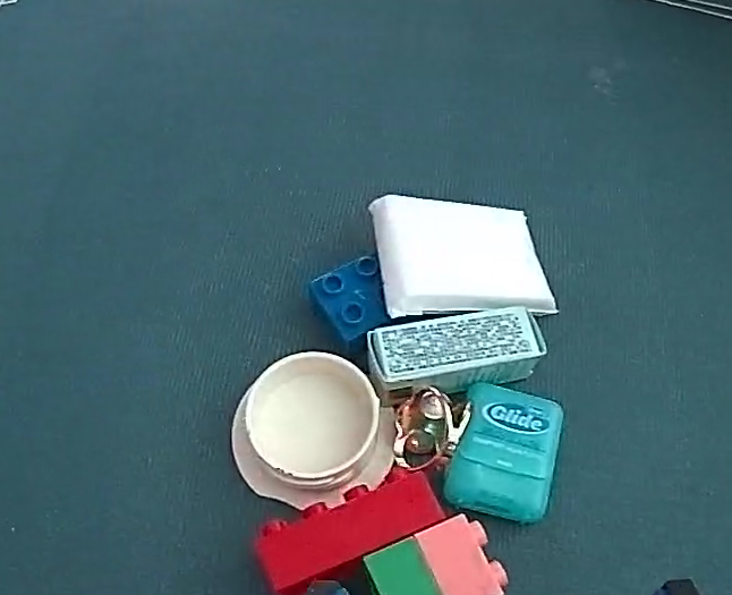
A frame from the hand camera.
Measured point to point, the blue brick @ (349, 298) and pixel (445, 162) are 10 centimetres apart.
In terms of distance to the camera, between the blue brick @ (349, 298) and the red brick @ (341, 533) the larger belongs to the blue brick.
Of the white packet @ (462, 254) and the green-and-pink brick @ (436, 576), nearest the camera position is the green-and-pink brick.
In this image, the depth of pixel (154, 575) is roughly 24 centimetres.
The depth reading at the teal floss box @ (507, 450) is 25 centimetres.
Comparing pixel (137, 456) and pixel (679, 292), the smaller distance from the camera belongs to pixel (137, 456).
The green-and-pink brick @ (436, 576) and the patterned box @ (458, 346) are 9 centimetres apart.
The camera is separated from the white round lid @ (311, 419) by 25 centimetres.
